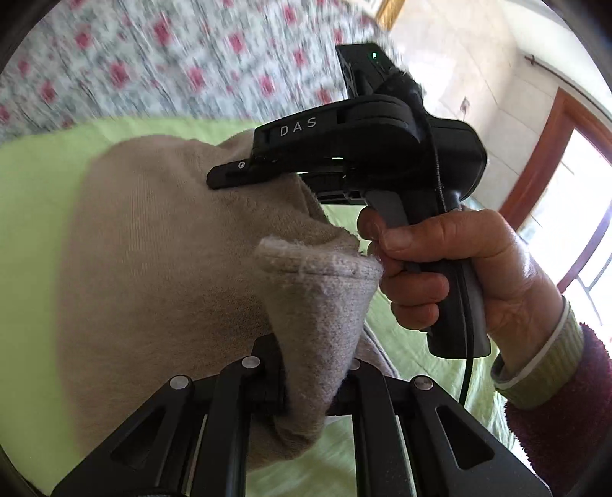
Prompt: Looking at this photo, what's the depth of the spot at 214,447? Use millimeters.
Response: 38mm

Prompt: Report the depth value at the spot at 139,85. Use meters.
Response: 0.241m

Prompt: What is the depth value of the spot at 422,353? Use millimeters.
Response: 230mm

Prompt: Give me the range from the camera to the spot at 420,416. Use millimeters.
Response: 49mm

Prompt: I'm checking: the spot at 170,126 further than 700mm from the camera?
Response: No

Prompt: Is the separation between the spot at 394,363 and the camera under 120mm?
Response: No

